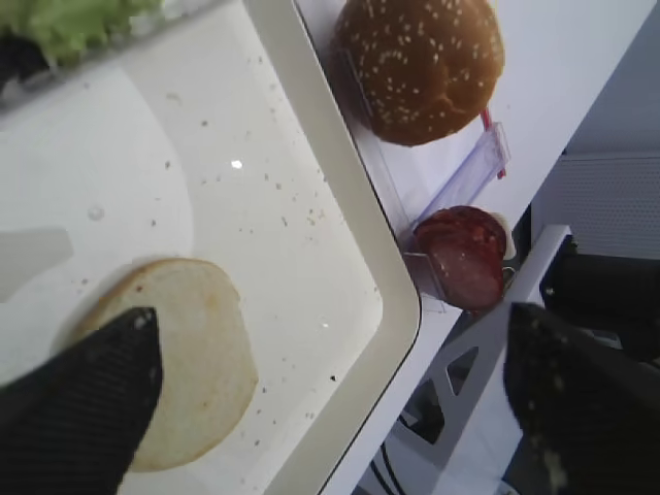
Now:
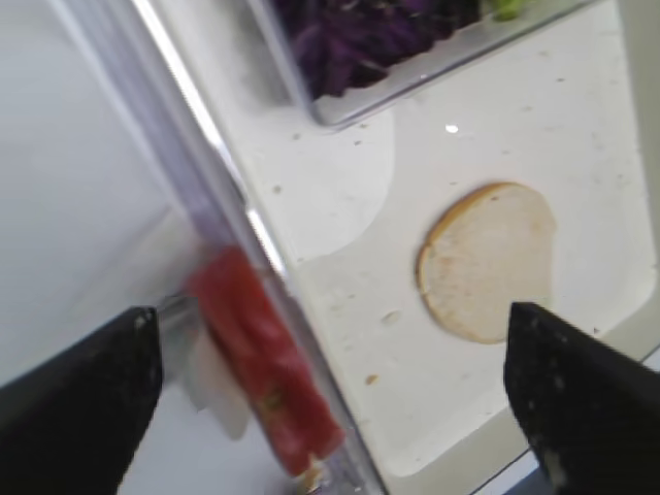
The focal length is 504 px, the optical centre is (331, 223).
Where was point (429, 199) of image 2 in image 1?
[43, 314]
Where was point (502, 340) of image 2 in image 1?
on the gripper
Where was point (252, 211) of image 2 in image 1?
out of view
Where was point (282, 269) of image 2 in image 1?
out of view
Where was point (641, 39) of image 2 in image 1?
[280, 68]
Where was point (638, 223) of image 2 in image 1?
[345, 253]
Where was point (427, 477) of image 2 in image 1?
out of view
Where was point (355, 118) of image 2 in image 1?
out of view
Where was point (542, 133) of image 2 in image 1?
[194, 191]
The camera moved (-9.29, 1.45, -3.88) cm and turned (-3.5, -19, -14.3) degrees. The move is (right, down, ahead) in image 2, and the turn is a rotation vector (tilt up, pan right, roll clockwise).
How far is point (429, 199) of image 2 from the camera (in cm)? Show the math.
In image 1: (43, 314)
Lens distortion: small
Corrected for the turn = (43, 314) rotated by (3.5, 19, 14.3) degrees = (227, 228)
Disparity in x = 227 - 429 = -202 px
Pixels from centre = 227 - 331 = -104 px
Depth = (focal length · move right - pixels from centre · move ahead) / disparity = (504 · (-9.29) - (-104) · (-3.88)) / (-202) = (-4682.16 - 403.52) / (-202) = -5085.68 / (-202) = 25.2 cm
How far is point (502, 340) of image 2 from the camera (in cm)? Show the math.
In image 1: it moves with the camera, so can't triangulate
Depth by eye ≈ 10.5 cm
